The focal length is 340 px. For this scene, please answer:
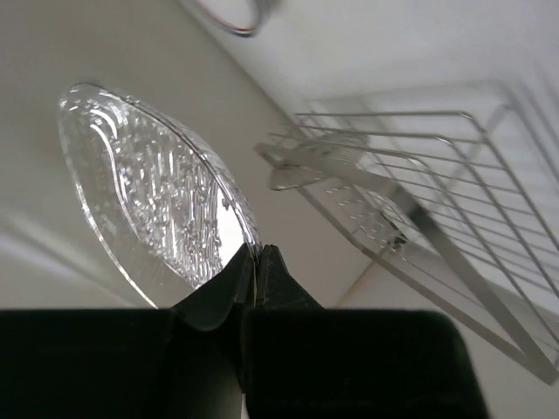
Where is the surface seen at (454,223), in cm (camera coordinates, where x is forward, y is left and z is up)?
(49.6, -26.5, -1.5)

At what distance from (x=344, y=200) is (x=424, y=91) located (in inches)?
21.10

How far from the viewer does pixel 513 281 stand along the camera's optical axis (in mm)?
497

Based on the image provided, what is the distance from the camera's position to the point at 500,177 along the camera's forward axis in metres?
0.32

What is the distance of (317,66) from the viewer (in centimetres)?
41.9

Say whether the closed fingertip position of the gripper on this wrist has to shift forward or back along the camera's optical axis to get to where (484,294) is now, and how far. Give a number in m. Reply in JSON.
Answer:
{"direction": "forward", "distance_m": 0.115}

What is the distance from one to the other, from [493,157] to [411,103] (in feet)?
0.29

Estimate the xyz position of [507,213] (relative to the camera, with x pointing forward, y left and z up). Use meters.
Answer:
(0.358, -0.248, -0.001)

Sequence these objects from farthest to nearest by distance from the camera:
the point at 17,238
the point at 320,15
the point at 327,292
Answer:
the point at 327,292
the point at 17,238
the point at 320,15

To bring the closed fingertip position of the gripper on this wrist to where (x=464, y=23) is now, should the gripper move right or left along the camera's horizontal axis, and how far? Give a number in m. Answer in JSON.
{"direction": "right", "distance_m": 0.125}

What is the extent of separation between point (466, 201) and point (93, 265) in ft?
2.21

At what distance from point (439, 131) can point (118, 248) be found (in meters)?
0.30

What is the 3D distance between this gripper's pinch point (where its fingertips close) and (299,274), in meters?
0.71

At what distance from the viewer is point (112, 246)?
22.0 centimetres

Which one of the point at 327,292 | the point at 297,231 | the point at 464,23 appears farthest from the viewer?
the point at 327,292

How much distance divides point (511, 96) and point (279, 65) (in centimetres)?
35.2

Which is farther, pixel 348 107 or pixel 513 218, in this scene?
pixel 348 107

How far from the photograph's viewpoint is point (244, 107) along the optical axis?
703mm

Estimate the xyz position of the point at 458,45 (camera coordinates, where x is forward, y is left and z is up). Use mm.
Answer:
(231, -126, 114)

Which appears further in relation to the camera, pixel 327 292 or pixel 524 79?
pixel 327 292

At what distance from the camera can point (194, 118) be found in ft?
2.23

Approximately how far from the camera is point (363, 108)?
0.42 meters

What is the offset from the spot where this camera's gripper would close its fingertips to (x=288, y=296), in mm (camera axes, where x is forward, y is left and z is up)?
(-63, -9, -4)

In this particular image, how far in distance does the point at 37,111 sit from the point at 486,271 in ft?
2.72

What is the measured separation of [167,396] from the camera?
1.49 inches

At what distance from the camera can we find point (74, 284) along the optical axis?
0.69 meters
